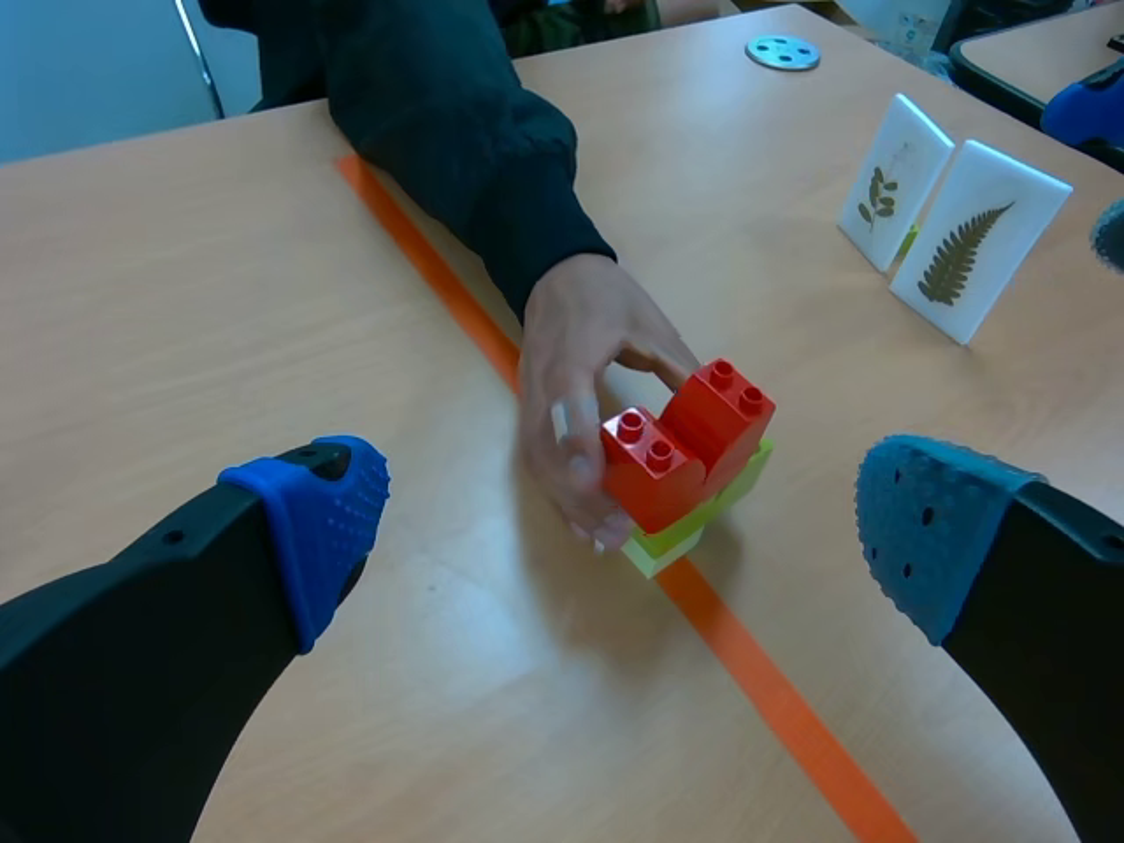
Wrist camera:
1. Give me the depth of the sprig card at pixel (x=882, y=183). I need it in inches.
18.6 in
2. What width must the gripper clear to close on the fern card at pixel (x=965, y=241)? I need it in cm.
6.0 cm
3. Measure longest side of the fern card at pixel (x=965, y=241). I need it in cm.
10.3 cm
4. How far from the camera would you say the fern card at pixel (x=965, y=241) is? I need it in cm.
41.6 cm
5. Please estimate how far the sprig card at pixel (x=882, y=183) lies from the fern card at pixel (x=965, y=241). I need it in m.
0.083 m
